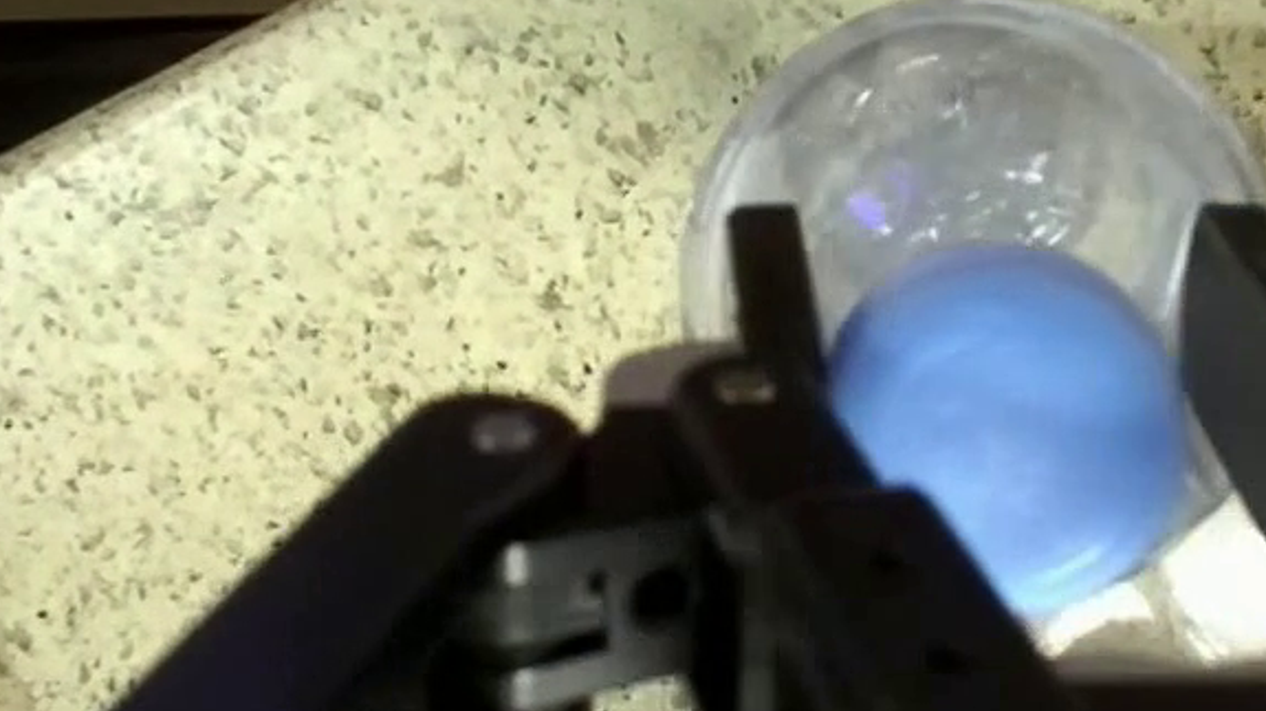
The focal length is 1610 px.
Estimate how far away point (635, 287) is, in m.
0.39
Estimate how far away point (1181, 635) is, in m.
0.39
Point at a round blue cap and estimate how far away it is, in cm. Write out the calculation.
Location: (998, 368)
Edge pixels: (893, 275), (1159, 541)
Apparent size = sqrt((1159 - 893)^2 + (541 - 275)^2) = 376 px
Actual size: about 3.6 cm
Depth = focal length * actual size / apparent size = 1610 * 3.6 / 376 = 15.4 cm
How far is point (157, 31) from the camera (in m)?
0.77
